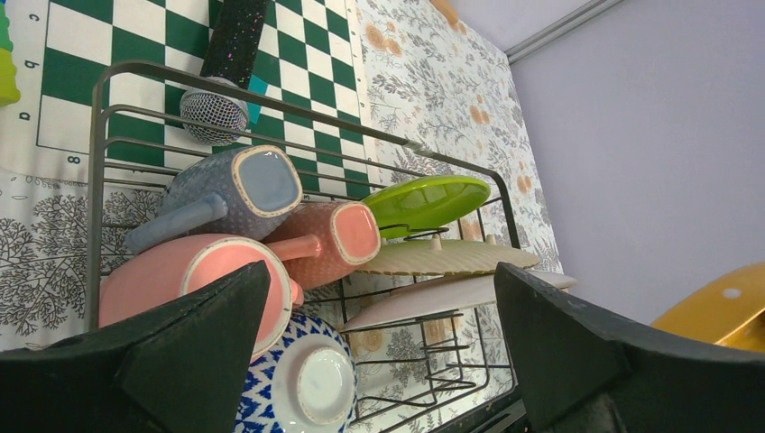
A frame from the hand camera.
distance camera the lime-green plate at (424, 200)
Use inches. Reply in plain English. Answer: The lime-green plate at (424, 200) appears at a camera distance of 13.2 inches.
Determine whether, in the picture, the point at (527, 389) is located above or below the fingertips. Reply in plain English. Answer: The point at (527, 389) appears below the fingertips in the picture.
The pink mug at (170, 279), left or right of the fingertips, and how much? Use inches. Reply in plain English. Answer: The arm's lateral step to align the jaws with the pink mug at (170, 279) is 3.6 inches to the left.
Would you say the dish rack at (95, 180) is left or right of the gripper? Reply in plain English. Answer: Measured against the claw, the dish rack at (95, 180) lies left.
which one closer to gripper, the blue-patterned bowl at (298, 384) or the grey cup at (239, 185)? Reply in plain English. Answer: The hand is nearer to either the blue-patterned bowl at (298, 384) or the grey cup at (239, 185), and that one is the grey cup.
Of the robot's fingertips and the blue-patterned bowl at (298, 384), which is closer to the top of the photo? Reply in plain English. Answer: The robot's fingertips are closer to the top edge than the blue-patterned bowl at (298, 384).
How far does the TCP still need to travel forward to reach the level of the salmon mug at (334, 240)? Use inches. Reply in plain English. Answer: The forward distance from the fingertips along the gripper's axis to the salmon mug at (334, 240) is 2.8 inches.
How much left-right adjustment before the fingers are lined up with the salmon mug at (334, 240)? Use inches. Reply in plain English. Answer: Measured left/right from the fingertips, the salmon mug at (334, 240) sits 1.2 inches to the left.
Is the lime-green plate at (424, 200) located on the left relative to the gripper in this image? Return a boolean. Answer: False
